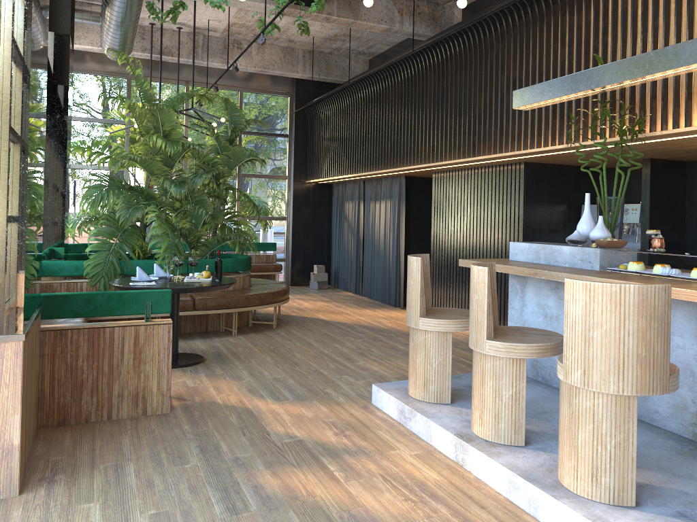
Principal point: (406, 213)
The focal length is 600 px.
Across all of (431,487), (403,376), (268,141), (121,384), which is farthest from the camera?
(268,141)

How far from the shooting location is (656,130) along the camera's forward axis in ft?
14.9

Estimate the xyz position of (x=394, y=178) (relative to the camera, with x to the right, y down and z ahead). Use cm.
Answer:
(-18, -54, 947)

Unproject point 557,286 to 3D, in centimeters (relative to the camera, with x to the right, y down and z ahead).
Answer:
(113, 55, 450)

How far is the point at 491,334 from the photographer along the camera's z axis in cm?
338

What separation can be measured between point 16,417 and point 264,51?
348 inches

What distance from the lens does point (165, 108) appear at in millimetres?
7199

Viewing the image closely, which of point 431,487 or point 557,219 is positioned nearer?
point 431,487

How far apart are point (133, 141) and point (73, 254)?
3725 millimetres

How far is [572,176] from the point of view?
6960 mm

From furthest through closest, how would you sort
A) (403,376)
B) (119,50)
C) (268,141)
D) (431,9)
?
(268,141) > (431,9) > (119,50) > (403,376)

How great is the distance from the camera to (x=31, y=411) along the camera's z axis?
3.41 m

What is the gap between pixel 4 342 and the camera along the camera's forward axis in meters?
2.88

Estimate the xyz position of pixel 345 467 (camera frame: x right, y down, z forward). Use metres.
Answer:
(-0.33, 1.40, 3.32)

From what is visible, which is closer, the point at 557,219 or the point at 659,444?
the point at 659,444

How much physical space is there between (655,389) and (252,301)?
5.15m

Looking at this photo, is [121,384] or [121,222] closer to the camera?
[121,384]

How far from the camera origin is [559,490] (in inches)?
109

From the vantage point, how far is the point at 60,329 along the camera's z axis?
386cm

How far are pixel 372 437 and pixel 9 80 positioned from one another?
2.80 metres

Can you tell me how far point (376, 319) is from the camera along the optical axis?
321 inches

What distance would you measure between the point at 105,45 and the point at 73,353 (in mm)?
5489

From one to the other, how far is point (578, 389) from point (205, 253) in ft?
19.5
